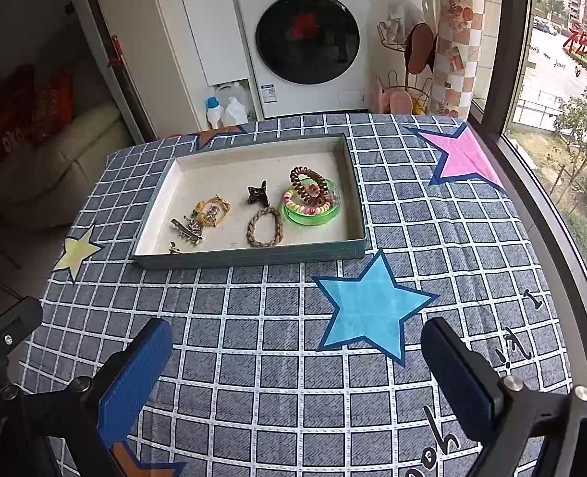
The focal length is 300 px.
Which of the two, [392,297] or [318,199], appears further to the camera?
[318,199]

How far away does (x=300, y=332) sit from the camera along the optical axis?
0.29m

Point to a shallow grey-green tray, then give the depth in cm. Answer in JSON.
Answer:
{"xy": [251, 258], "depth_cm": 33.8}

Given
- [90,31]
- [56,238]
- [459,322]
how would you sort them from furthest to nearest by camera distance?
1. [56,238]
2. [90,31]
3. [459,322]

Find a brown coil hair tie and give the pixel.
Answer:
(310, 185)

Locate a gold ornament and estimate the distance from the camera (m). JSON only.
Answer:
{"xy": [211, 211], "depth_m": 0.403}

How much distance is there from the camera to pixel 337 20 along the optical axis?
3.546 ft

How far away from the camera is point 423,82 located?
129.8 cm

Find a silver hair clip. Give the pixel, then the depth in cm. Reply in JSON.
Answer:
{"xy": [189, 229], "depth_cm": 39.4}

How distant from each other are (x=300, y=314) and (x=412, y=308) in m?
0.12

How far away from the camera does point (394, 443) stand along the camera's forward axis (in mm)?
210

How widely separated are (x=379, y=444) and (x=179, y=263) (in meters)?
0.30

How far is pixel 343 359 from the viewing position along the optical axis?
27.0 cm

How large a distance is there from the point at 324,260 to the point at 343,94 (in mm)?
1355

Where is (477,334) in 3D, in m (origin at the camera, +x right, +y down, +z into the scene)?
(0.194, 0.101, 0.257)

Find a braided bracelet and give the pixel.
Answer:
[264, 227]

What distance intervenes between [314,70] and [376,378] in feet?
4.70

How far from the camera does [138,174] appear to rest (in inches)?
20.40

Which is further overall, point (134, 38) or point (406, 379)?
point (134, 38)

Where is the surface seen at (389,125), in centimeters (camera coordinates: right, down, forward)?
(17.6, -20.7, 49.2)

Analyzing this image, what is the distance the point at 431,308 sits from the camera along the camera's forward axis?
0.29 meters

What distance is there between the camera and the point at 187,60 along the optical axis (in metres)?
1.13

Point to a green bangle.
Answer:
(311, 208)
